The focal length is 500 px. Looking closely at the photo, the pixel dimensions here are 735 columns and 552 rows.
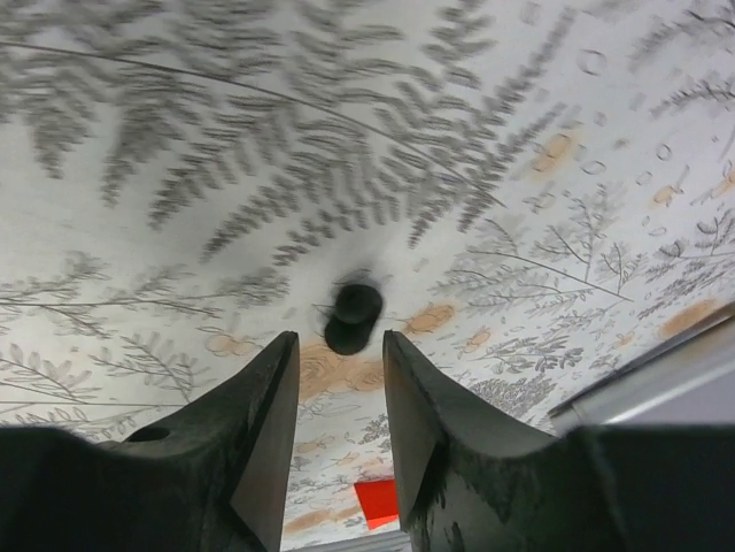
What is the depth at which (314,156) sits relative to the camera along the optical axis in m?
0.123

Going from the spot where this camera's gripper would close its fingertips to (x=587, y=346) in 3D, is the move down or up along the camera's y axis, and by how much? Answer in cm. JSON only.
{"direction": "down", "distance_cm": 2.3}

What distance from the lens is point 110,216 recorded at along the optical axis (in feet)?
0.369

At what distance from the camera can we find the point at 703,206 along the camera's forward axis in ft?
0.748

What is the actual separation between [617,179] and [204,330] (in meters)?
0.154

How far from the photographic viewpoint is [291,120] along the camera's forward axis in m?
0.113

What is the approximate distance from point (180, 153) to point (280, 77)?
0.027 meters

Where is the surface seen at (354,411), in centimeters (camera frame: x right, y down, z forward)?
(-0.7, 6.7, 24.7)

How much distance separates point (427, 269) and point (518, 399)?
0.194 metres

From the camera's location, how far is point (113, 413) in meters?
0.170

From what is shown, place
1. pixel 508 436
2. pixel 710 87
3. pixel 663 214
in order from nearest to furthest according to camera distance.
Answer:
pixel 508 436 < pixel 710 87 < pixel 663 214

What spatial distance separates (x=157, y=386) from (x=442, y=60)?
0.448 feet

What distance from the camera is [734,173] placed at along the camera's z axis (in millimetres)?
216

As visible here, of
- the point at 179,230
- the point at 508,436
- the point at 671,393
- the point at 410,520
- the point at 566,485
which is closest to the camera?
the point at 566,485

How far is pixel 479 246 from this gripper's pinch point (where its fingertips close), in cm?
6.6

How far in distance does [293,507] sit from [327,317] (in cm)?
20.8

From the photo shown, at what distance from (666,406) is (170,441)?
0.392 meters

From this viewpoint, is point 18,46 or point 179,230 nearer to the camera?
point 18,46

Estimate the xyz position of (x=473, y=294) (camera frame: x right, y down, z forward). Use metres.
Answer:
(0.043, 0.008, 0.206)

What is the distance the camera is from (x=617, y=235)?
21.6 centimetres

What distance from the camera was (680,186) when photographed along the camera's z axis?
8.12 inches

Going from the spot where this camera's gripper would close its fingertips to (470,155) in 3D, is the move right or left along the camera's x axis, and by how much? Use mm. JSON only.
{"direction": "right", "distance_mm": 37}

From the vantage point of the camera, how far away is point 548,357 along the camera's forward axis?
0.971 ft

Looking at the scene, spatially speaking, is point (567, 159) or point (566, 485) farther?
point (567, 159)

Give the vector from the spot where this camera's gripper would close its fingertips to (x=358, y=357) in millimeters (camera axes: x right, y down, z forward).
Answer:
(4, 14, 59)

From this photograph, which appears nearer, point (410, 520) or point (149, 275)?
point (410, 520)

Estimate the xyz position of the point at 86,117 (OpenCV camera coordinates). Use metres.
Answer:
(-0.055, -0.031, 0.094)
